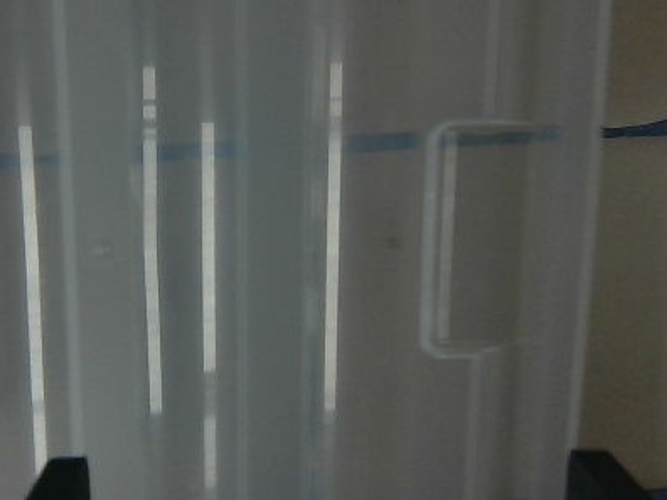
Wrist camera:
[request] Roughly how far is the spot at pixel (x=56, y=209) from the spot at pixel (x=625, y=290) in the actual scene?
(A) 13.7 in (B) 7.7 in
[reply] A
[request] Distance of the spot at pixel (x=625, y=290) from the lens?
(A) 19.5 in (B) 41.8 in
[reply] A
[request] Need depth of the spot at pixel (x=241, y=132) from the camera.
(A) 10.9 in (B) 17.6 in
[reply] B
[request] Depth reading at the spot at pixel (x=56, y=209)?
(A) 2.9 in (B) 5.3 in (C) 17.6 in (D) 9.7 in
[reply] C
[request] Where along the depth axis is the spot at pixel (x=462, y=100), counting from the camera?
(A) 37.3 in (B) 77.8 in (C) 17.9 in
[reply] C
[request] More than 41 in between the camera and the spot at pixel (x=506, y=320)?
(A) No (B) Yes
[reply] A
